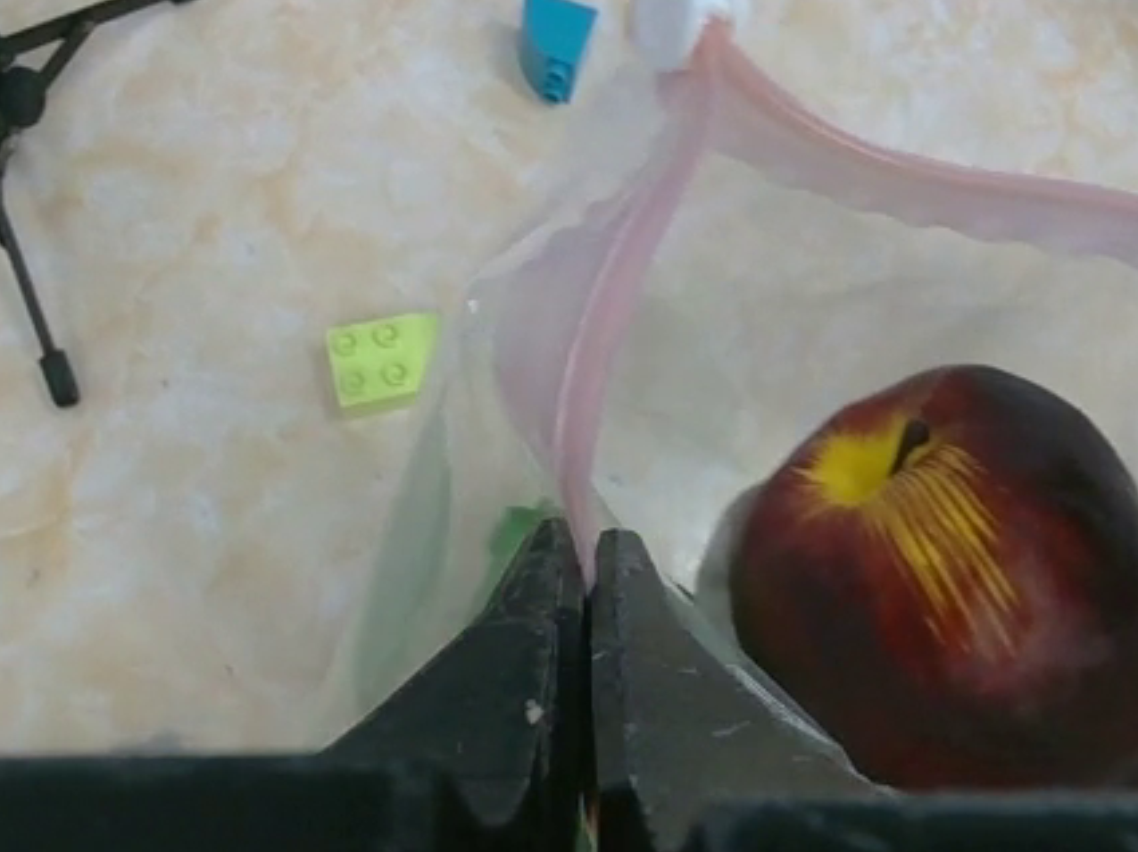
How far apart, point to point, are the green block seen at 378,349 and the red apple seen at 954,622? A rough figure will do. 12 in
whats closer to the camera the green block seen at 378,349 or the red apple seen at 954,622 The red apple
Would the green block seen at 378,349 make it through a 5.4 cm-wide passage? Yes
